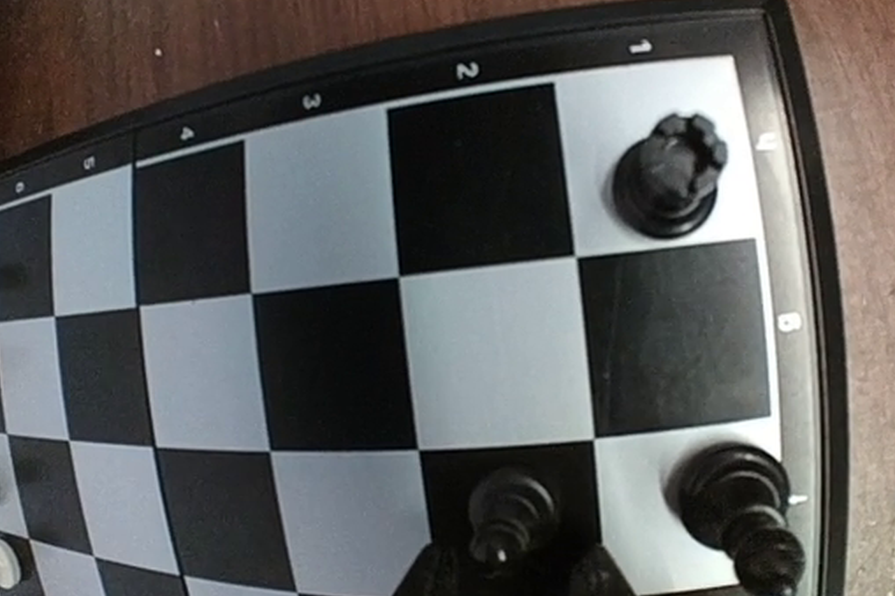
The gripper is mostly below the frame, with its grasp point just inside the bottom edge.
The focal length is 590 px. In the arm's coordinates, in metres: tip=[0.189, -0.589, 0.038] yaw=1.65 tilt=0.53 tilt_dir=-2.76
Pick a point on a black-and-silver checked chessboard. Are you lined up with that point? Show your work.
Black-and-silver checked chessboard: at (287, 301)
Going straight down, the gripper lands at: (520, 557)
Error right in the picture ≈ -0.044 m
Error up in the picture ≈ 0.047 m
Picture right, in the arm's axes = (cos(yaw), sin(yaw)) = (cos(1.65), sin(1.65)) = (-0.079, 0.997)
Picture up, in the arm's axes = (-sin(yaw), cos(yaw)) = (-0.997, -0.079)
Move = error right × picture right + error up × picture up = -0.044 × (-0.079, 0.997) + 0.047 × (-0.997, -0.079) = (-0.043, -0.048) m
Target = tip + move = (0.189, -0.589) + (-0.043, -0.048) = (0.146, -0.637) m
Length of the move = √((-0.043)² + (-0.048)²) = 0.064 m
Lined up (within 0.02 m)? 0.064 ≥ 0.02, so no
